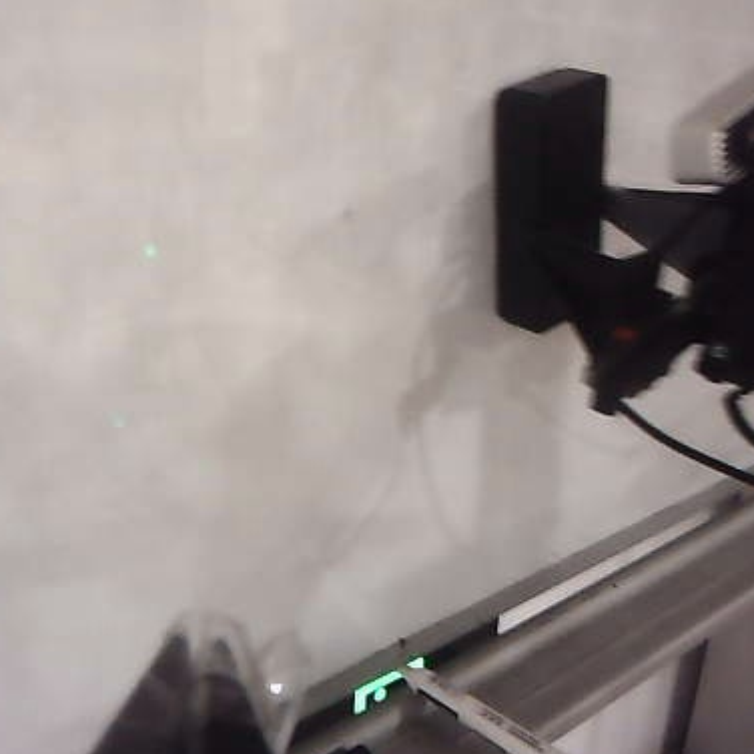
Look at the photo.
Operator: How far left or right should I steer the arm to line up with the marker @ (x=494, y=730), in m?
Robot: right 0.118
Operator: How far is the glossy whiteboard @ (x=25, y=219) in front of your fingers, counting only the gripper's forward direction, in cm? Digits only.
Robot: 22.7
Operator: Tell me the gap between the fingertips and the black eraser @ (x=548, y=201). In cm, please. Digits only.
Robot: 37.3
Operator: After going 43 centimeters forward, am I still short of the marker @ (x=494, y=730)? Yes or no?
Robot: no
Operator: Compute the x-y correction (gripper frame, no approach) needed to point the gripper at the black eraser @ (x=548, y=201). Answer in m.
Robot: right 0.133 / down 0.088
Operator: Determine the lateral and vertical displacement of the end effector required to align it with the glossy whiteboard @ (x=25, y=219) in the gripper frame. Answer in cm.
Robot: left 8.2 / down 5.0
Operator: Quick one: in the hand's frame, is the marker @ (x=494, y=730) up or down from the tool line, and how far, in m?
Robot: down 0.345
